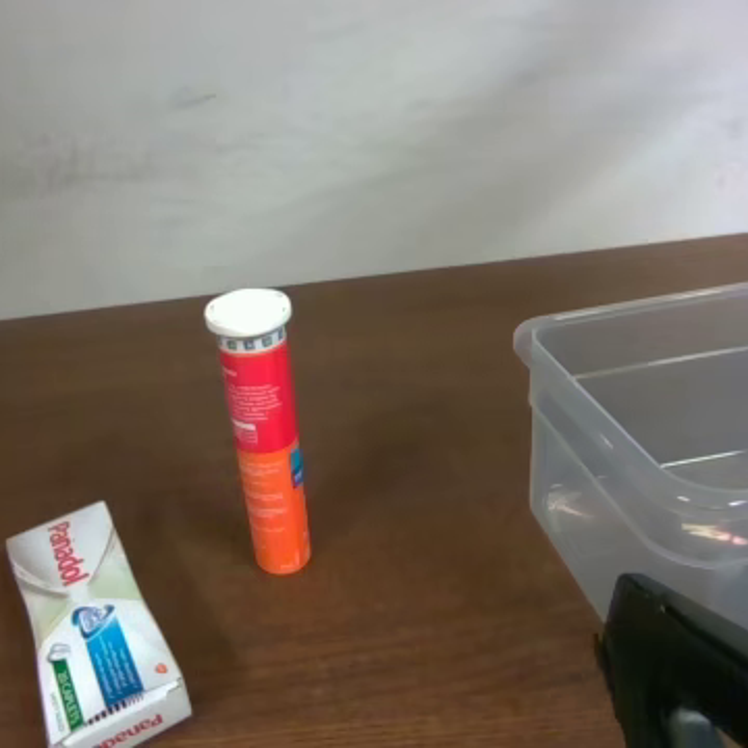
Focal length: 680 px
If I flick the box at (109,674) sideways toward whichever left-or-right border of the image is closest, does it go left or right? left
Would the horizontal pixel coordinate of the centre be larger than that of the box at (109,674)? yes
